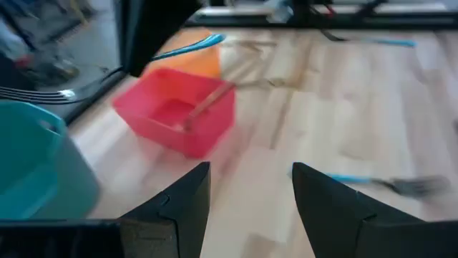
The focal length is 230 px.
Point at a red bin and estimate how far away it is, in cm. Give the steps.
Pixel: (154, 106)
Opposite edges: (132, 86), (228, 128)
Size in the image = √((228 − 132)² + (128 − 86)²) = 105 px
Actual size ≈ 19.1 cm
Depth = focal length × actual size / size in the image = 230 × 19.1 / 105 = 41.8 cm
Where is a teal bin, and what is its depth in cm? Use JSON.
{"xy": [58, 193], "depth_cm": 26.6}
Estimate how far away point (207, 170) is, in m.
0.097
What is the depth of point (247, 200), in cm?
30.0
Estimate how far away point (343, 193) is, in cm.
7.3
